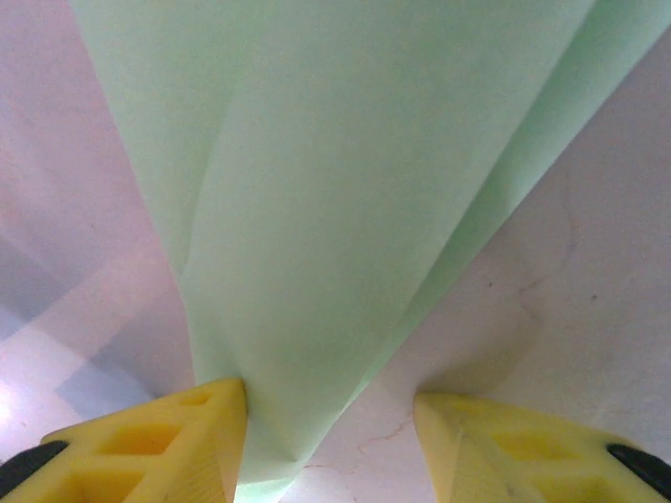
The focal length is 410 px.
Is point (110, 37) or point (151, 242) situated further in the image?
point (151, 242)

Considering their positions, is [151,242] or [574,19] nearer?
[574,19]

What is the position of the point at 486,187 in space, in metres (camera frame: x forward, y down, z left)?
(0.053, -0.008, -0.020)

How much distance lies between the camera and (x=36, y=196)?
0.103m

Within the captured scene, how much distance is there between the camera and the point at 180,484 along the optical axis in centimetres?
5.8

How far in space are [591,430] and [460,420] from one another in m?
0.021

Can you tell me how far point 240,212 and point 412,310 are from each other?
0.034 m

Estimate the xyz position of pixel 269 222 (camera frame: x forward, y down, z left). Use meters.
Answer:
(0.070, -0.005, 0.011)

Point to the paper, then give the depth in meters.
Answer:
(316, 189), 0.063 meters

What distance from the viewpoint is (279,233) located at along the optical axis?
0.070 metres

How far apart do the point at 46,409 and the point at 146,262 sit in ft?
0.697

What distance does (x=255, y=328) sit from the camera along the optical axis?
8.7 centimetres

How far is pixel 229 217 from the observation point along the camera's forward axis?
0.073 metres

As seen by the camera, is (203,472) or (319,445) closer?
(203,472)

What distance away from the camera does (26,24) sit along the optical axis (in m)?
0.070

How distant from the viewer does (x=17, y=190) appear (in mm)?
105

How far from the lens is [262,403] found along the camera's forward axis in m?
0.101

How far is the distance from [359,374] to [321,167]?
49mm
